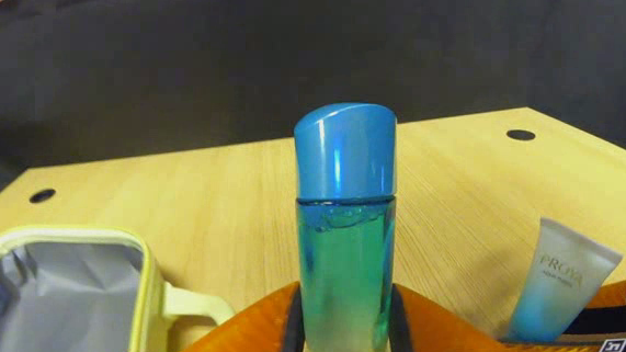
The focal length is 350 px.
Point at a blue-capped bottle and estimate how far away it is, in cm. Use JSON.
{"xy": [343, 136], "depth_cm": 11.2}
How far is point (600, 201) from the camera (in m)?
0.385
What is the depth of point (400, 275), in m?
0.312
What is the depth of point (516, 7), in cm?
64.0
